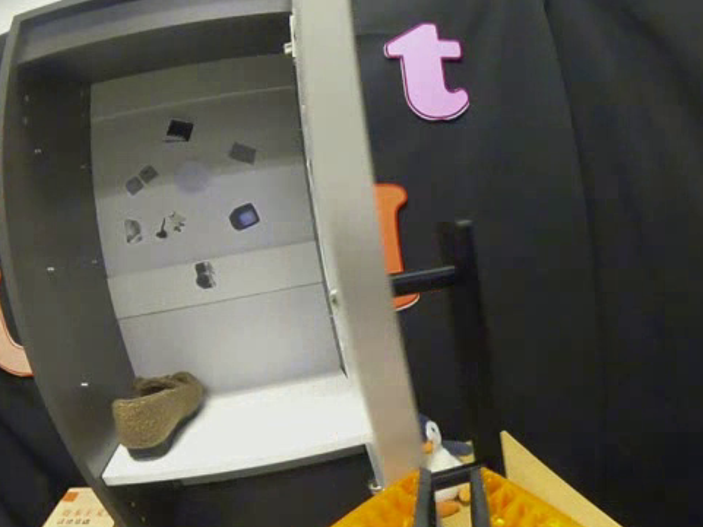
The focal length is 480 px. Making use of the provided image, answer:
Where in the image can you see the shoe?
(157,410)

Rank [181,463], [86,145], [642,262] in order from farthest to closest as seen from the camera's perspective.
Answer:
1. [642,262]
2. [86,145]
3. [181,463]

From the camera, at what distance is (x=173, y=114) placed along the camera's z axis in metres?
0.734

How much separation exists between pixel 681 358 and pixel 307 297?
0.806 meters

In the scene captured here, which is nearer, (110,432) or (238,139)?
(110,432)

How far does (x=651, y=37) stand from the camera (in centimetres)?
77.7

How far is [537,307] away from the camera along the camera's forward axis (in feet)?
3.446

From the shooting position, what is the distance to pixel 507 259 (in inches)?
40.84

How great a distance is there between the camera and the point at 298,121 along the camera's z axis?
2.557ft

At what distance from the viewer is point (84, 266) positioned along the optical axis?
2.021ft

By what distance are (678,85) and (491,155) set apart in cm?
46.1

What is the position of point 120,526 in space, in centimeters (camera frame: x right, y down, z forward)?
(-30.0, 35.2, 44.7)

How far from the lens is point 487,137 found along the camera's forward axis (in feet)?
3.350

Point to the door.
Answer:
[336, 170]

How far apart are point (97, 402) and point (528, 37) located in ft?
3.974

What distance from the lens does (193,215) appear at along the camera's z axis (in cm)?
75.0

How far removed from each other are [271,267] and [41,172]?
1.326 feet

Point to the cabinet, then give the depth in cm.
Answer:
[44,213], 50.2 cm

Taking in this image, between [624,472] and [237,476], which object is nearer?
[237,476]

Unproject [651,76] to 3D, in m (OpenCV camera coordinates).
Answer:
(0.620, -0.477, 0.810)
